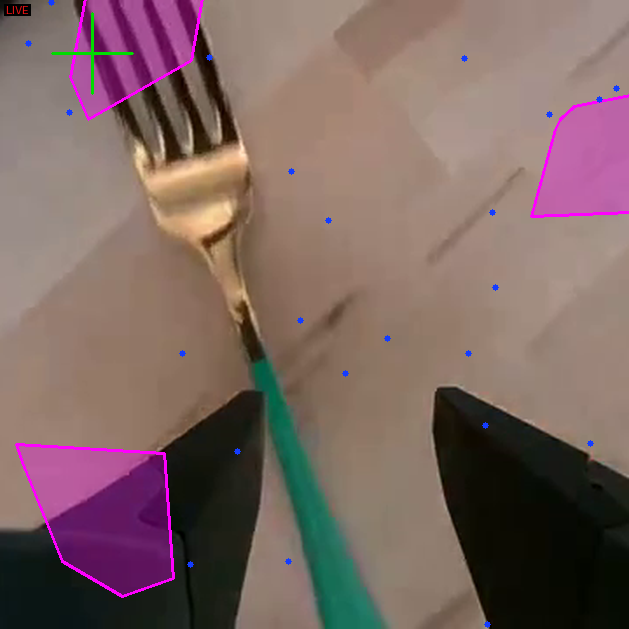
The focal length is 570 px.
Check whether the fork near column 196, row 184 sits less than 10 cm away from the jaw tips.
Yes
